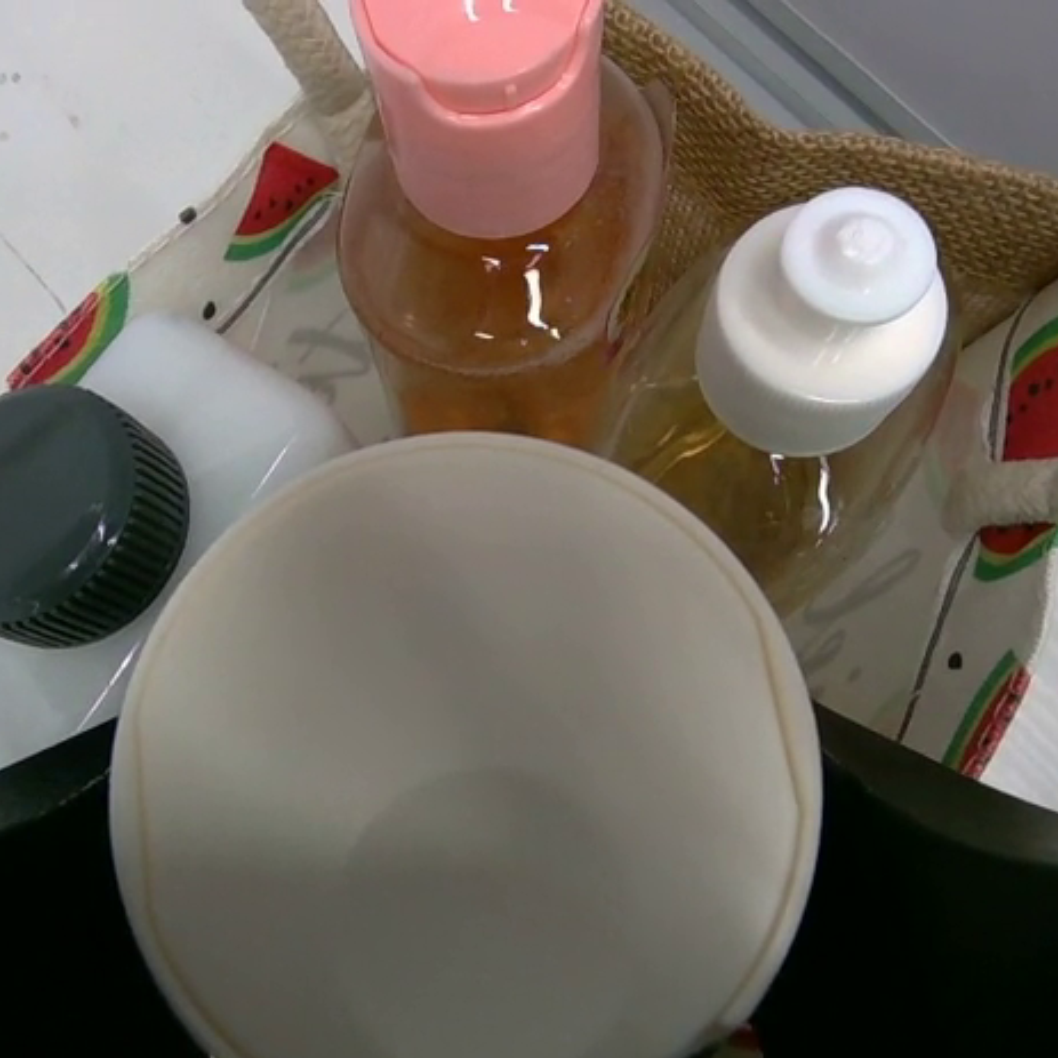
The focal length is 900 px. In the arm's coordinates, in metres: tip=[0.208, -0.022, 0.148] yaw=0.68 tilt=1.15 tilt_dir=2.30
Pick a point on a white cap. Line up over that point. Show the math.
White cap: at (460, 835)
Spot straight below the gripper: (492, 655)
Error right in the image ≈ 0.005 m, ignoring height (the point only appears left of the landing spot because of the viewpoint)
Error up in the image ≈ -0.025 m
Image right, in the arm's axes = (cos(yaw), sin(yaw)) = (cos(0.68), sin(0.68)) = (0.778, 0.629)
Image up, in the arm's axes = (-sin(yaw), cos(yaw)) = (-0.629, 0.778)
Move = error right · image right + error up · image up = 0.005 · (0.778, 0.629) + (-0.025) · (-0.629, 0.778) = (0.020, -0.016) m
Target = tip + move = (0.208, -0.022) + (0.020, -0.016) = (0.228, -0.038) m
Distance to move = √(0.020² + (-0.016)²) = 0.026 m
Lined up before the move (within 0.02 m)? 0.026 ≥ 0.02, so no
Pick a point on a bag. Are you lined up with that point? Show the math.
Bag: at (924, 640)
Spot straight below the gripper: (492, 655)
Error right in the image ≈ 0.072 m
Error up in the image ≈ 0.002 m
Image right, in the arm's axes = (cos(yaw), sin(yaw)) = (cos(0.68), sin(0.68)) = (0.778, 0.629)
Image up, in the arm's axes = (-sin(yaw), cos(yaw)) = (-0.629, 0.778)
Move = error right · image right + error up · image up = 0.072 · (0.778, 0.629) + 0.002 · (-0.629, 0.778) = (0.055, 0.047) m
Target = tip + move = (0.208, -0.022) + (0.055, 0.047) = (0.263, 0.025) m
Distance to move = √(0.055² + 0.047²) = 0.072 m
Lined up (within 0.02 m)? 0.072 ≥ 0.02, so no
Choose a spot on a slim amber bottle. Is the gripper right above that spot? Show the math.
Slim amber bottle: at (501, 211)
Spot straight below the gripper: (492, 655)
Error right in the image ≈ 0.006 m
Error up in the image ≈ 0.052 m
Image right, in the arm's axes = (cos(yaw), sin(yaw)) = (cos(0.68), sin(0.68)) = (0.778, 0.629)
Image up, in the arm's axes = (-sin(yaw), cos(yaw)) = (-0.629, 0.778)
Move = error right · image right + error up · image up = 0.006 · (0.778, 0.629) + 0.052 · (-0.629, 0.778) = (-0.028, 0.044) m
Target = tip + move = (0.208, -0.022) + (-0.028, 0.044) = (0.180, 0.022) m
Distance to move = √((-0.028)² + 0.044²) = 0.052 m
Lined up (within 0.02 m)? 0.052 ≥ 0.02, so no
